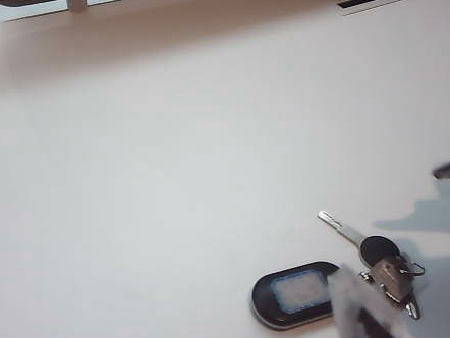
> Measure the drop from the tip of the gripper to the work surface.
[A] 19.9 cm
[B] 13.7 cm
A
